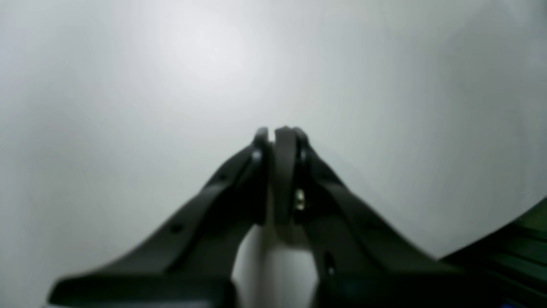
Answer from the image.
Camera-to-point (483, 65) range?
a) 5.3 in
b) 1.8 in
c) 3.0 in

a)

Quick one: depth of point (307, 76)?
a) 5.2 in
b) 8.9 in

a)

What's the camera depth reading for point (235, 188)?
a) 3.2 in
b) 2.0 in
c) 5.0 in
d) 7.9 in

a)

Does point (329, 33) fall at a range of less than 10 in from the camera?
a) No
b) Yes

b)

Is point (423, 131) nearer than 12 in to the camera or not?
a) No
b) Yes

b)

